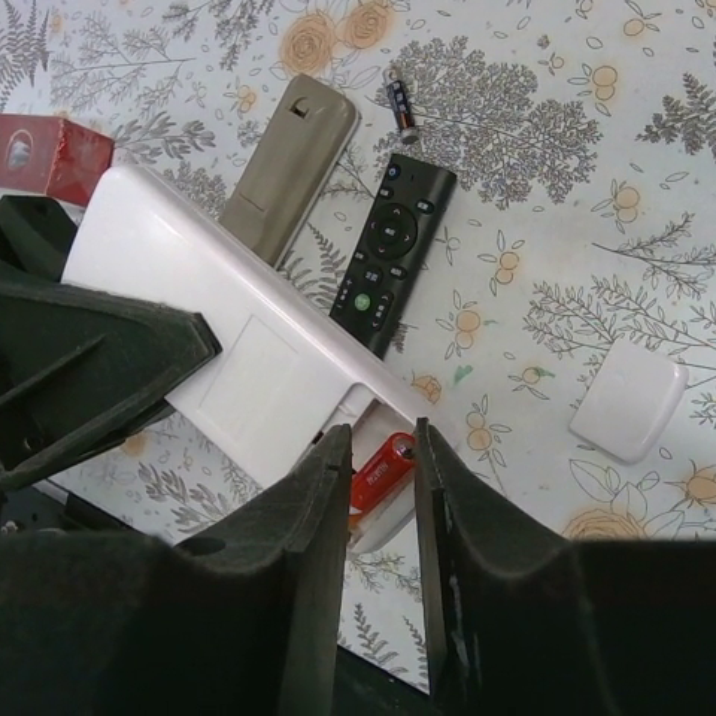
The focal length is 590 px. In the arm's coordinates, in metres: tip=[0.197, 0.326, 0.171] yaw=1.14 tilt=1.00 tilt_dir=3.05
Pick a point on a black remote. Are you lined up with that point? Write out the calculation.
Black remote: at (415, 190)
Where the gripper would land, going straight down: (401, 437)
Gap right in the image ≈ -0.055 m (measured parallel to the ground, though from here the point appears right of the landing spot)
Gap up in the image ≈ 0.115 m
Image right, in the arm's axes = (cos(yaw), sin(yaw)) = (cos(1.14), sin(1.14)) = (0.418, 0.909)
Image up, in the arm's axes = (-sin(yaw), cos(yaw)) = (-0.909, 0.418)
Move = gap right * image right + gap up * image up = -0.055 * (0.418, 0.909) + 0.115 * (-0.909, 0.418) = (-0.128, -0.002) m
New position = tip + move = (0.197, 0.326) + (-0.128, -0.002) = (0.069, 0.324) m
Length of the move = sqrt((-0.128)^2 + (-0.002)^2) = 0.128 m
Lined up (within 0.02 m)? 0.128 >= 0.02, so no
